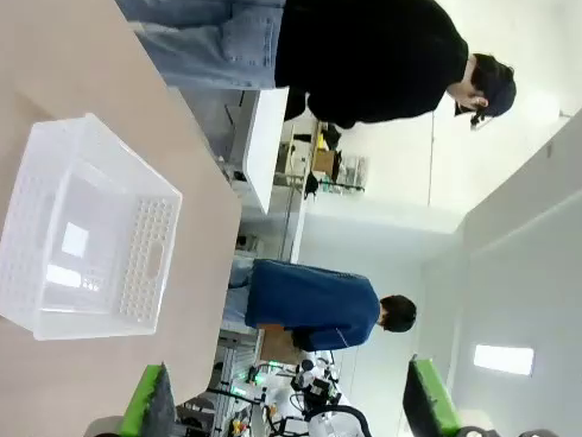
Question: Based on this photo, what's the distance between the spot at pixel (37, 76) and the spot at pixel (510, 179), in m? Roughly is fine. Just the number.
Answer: 3.6

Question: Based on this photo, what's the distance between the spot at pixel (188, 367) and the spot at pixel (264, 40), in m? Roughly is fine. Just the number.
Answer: 0.9

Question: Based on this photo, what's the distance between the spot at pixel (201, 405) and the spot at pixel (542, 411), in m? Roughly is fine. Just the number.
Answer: 2.3

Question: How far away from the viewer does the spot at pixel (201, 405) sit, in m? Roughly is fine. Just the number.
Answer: 2.8

